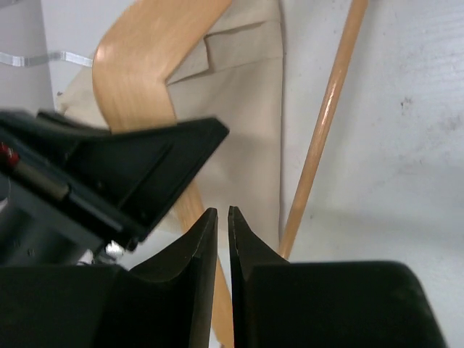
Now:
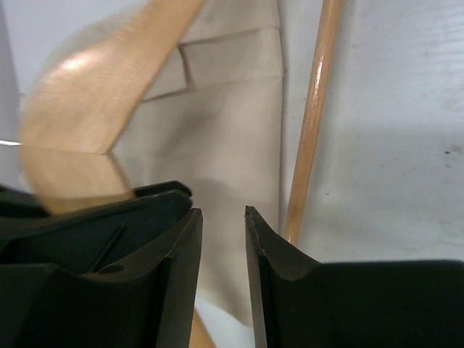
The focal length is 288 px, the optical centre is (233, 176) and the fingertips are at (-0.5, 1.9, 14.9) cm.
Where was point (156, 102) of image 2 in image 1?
[184, 82]
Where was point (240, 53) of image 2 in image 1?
[251, 42]
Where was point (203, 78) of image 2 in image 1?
[221, 62]
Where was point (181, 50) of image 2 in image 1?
[205, 40]
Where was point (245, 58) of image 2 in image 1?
[254, 46]
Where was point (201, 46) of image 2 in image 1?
[220, 36]
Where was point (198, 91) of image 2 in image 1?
[217, 72]
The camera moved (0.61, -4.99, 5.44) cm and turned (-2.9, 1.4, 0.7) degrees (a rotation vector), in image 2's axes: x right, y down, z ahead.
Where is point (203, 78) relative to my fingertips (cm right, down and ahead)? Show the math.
Match in image 1: (221, 62)
Lens distortion: small
Without the rotation = (221, 62) rotated by (2.9, -1.4, -0.7) degrees = (212, 45)
Shift in y = 45 − 78 = -33 px
Pixels from centre = 45 − 176 = -131 px
Depth = (focal length × move down − pixels from centre × move ahead) / shift = (288 × (-4.99) − (-131) × 5.44) / (-33) = (-1437.12 − (-712.64)) / (-33) = -724.48 / (-33) = 22.0 cm
Right of the camera = (x − centre x) × depth / focal length = (203 − 233) × 22.0 / 288 = -2.3 cm
Down from the camera = (y − centre y) × depth / focal length = (78 − 176) × 22.0 / 288 = -7.5 cm
Offset = (right, down, depth) − fingertips = (-2.3, -7.5, 22.0) − (-0.5, 1.9, 14.9) = (-1.8, -9.4, 7.1) cm
Would the fingertips close on that exact spot? no
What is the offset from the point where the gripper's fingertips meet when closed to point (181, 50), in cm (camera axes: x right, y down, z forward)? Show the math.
Match in image 1: (205, 40)
Lens distortion: small
Without the rotation = (205, 40) rotated by (2.9, -1.4, -0.7) degrees = (195, 22)
Shift in y = 22 − 50 = -28 px
Pixels from centre = 22 − 176 = -154 px
Depth = (focal length × move down − pixels from centre × move ahead) / shift = (288 × (-4.99) − (-154) × 5.44) / (-28) = (-1437.12 − (-837.76)) / (-28) = -599.36 / (-28) = 21.4 cm
Right of the camera = (x − centre x) × depth / focal length = (181 − 233) × 21.4 / 288 = -3.9 cm
Down from the camera = (y − centre y) × depth / focal length = (50 − 176) × 21.4 / 288 = -9.4 cm
Offset = (right, down, depth) − fingertips = (-3.9, -9.4, 21.4) − (-0.5, 1.9, 14.9) = (-3.4, -11.3, 6.5) cm
Would the fingertips close on that exact spot? no
